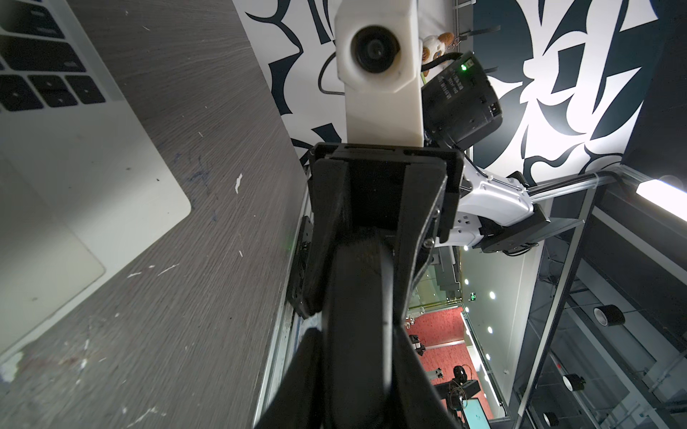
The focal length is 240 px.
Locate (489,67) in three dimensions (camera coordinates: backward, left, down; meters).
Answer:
(-0.576, -0.335, -0.313)

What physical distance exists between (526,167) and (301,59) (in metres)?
0.685

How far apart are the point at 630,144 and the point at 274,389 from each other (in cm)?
101.8

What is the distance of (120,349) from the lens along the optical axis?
0.154 m

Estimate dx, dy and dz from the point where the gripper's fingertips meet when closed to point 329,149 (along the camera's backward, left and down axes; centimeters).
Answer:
(-5.1, 1.2, -8.3)

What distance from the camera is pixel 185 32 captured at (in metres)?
0.298

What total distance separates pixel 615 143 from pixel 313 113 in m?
0.838

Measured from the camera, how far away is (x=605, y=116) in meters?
0.629

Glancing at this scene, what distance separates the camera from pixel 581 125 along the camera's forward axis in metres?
0.644

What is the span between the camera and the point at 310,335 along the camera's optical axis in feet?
0.283

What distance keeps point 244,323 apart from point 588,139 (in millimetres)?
921

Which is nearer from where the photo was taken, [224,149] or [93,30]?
[93,30]

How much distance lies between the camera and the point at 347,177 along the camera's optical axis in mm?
137

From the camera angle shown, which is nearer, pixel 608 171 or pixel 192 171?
pixel 192 171

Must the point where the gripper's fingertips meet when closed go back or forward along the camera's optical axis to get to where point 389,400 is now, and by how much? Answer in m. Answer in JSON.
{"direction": "back", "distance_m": 0.030}

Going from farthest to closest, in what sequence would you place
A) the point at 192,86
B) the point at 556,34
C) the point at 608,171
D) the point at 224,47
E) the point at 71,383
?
the point at 608,171 → the point at 556,34 → the point at 224,47 → the point at 192,86 → the point at 71,383

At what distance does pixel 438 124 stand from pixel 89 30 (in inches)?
10.90

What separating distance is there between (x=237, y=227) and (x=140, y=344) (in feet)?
0.519

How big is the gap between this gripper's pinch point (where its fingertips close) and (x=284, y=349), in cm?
30.9

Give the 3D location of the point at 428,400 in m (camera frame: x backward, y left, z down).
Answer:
(-0.062, -0.020, 0.047)

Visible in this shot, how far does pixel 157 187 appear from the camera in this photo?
20.3 cm

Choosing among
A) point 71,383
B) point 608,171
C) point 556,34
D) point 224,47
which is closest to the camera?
point 71,383

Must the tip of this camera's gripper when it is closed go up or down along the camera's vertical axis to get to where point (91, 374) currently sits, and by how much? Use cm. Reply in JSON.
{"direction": "down", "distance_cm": 4.0}

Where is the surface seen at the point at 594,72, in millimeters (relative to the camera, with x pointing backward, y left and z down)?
(-576, -588, -303)

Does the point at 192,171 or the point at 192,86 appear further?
the point at 192,86

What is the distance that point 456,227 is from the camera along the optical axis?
419mm

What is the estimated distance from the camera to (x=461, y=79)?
7.00 inches
